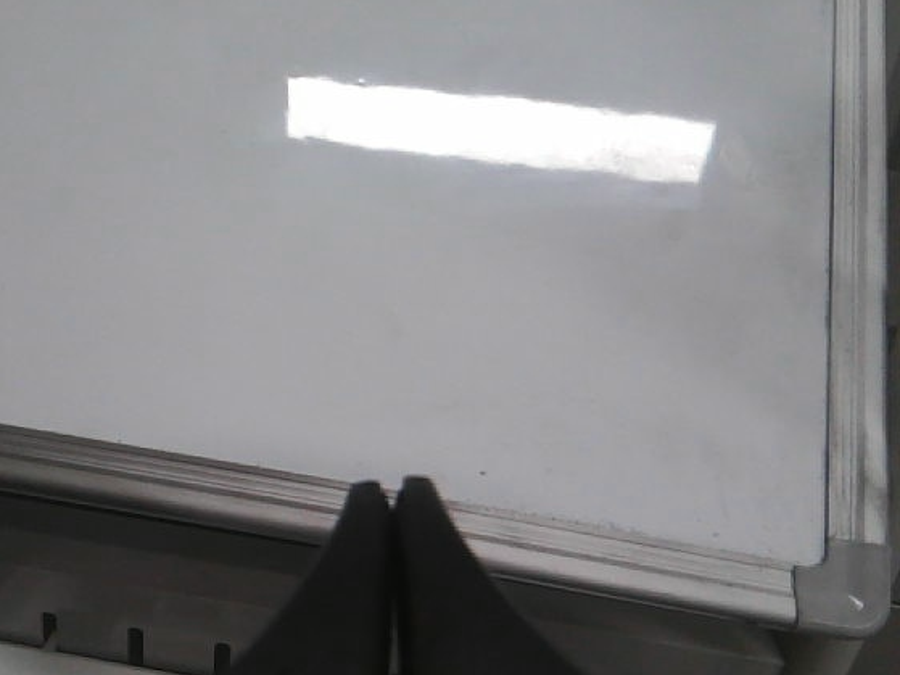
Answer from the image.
Prompt: how much further forward from the jaw tips to the whiteboard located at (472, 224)
Response: 7.3 in more.

Prompt: What's the lateral misalignment of the whiteboard relative to the jaws?
Response: Just about 1.3 in right.

